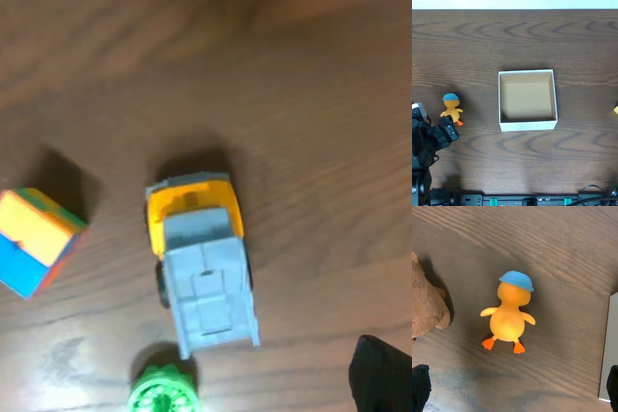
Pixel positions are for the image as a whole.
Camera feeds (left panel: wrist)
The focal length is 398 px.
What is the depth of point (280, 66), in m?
0.271
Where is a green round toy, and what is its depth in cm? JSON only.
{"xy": [164, 404], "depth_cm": 27.2}
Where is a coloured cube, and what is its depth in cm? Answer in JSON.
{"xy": [24, 240], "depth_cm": 24.1}
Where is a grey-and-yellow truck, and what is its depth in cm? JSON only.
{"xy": [203, 264], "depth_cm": 21.2}
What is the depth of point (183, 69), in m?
0.275
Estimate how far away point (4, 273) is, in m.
0.243
